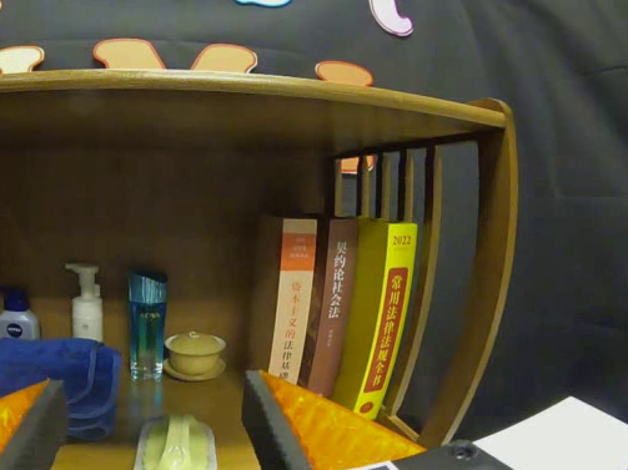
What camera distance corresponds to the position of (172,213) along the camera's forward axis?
1.865 feet

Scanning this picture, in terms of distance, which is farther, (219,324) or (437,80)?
(437,80)

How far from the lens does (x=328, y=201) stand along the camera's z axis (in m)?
0.66

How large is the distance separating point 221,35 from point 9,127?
0.64 metres

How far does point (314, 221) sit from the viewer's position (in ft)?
1.53

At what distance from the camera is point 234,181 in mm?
602

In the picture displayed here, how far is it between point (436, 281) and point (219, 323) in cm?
67.4

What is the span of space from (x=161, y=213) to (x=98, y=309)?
18.7 centimetres

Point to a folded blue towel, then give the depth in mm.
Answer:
(49, 357), 378 mm

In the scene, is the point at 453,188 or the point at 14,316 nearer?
the point at 14,316

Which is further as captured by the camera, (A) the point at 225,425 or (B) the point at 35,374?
(A) the point at 225,425

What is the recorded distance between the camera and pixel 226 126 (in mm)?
373

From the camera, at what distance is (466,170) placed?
3.595 feet

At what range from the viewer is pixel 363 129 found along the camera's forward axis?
1.279 ft

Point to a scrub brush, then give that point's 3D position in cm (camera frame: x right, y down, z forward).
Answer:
(175, 456), at (-10.0, 22.9, 30.0)

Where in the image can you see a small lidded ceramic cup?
(195,353)

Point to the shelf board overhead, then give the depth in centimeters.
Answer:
[147,100], 25.0 centimeters

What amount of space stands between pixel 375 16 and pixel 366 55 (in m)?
0.16

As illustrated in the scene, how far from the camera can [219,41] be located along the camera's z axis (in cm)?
79.2

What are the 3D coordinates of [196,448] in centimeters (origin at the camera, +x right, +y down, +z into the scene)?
(-9.1, 23.7, 33.4)

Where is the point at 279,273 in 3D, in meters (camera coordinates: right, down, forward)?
(-0.039, 0.050, 0.464)
